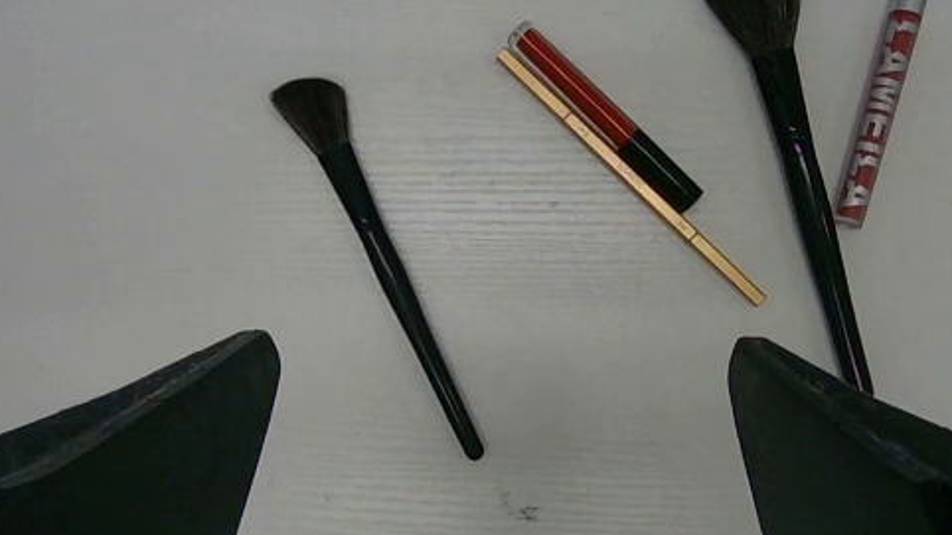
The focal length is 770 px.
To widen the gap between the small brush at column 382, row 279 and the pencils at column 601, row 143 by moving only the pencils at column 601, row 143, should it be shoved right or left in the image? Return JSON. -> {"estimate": "right"}
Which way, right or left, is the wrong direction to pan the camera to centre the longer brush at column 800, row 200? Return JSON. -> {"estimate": "left"}
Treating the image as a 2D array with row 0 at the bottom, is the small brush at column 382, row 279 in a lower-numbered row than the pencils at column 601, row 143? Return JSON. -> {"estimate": "yes"}
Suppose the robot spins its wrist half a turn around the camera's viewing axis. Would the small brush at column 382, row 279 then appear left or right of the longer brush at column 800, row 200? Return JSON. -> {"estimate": "right"}
